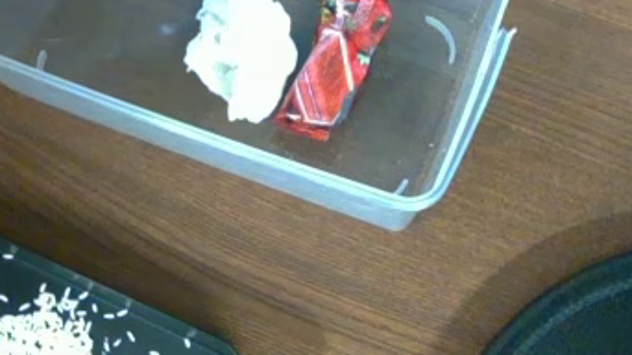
Where along the depth axis is pixel <316, 69>, counting from the camera? [meters] -> 0.380 meters
Where along the depth axis is pixel <243, 119>, counting from the camera? [meters] -> 0.405 meters
Where along the depth axis is pixel <24, 48>, counting from the camera? [meters] -> 0.429 meters
Where along the depth axis is pixel <595, 244>, counting from the camera? [meters] -> 0.367 meters
